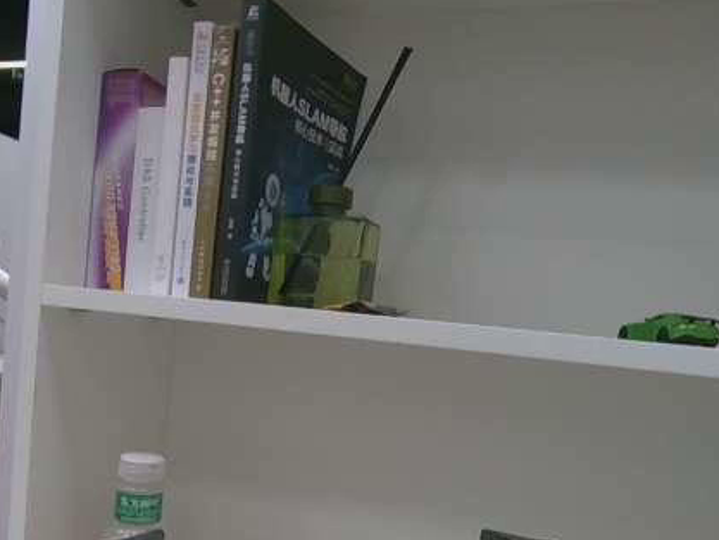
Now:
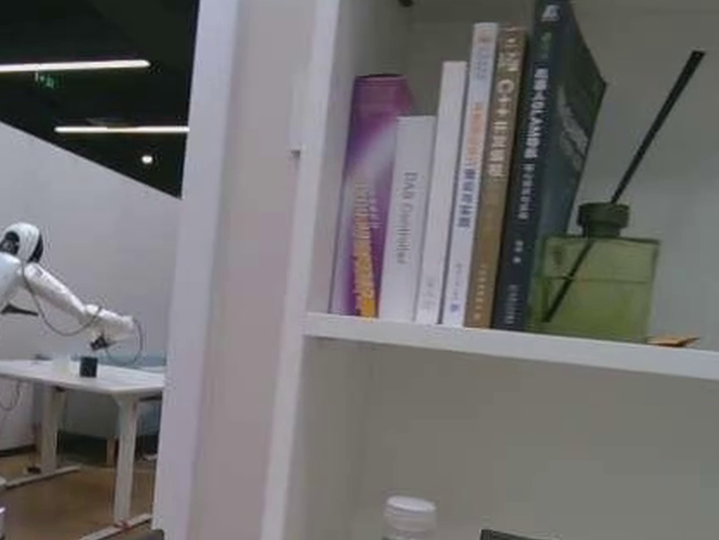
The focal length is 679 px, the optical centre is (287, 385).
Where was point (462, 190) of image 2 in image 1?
[186, 174]
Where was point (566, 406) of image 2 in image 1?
[338, 376]
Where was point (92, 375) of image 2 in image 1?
hidden
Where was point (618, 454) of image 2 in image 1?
[382, 421]
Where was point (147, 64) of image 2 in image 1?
hidden
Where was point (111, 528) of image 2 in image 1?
hidden
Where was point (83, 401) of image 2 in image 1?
hidden
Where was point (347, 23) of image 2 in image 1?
[83, 22]
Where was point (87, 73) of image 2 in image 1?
hidden
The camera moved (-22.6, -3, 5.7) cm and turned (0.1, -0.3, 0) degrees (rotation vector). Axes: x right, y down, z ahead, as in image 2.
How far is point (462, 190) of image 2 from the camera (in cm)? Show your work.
In image 1: (186, 174)
Lens distortion: small
Corrected for the turn = (186, 174) rotated by (-0.1, 0.3, 0) degrees = (190, 175)
Disparity in x = 190 - 462 = -272 px
Pixels from centre = 190 - 287 = -97 px
Depth = (focal length * move right - pixels from centre * move ahead) / disparity = (679 * (-22.6) - (-97) * 5.7) / (-272) = (-15345.4 - (-552.9)) / (-272) = -14792.5 / (-272) = 54.4 cm
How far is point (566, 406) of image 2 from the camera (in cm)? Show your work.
In image 1: (338, 376)
Lens distortion: small
Corrected for the turn = (338, 376) rotated by (-0.1, 0.3, 0) degrees = (342, 377)
Disparity in x = 342 - 566 = -224 px
Pixels from centre = 342 - 287 = 55 px
Depth = (focal length * move right - pixels from centre * move ahead) / disparity = (679 * (-22.6) - 55 * 5.7) / (-224) = (-15345.4 - 313.5) / (-224) = -15658.9 / (-224) = 69.9 cm
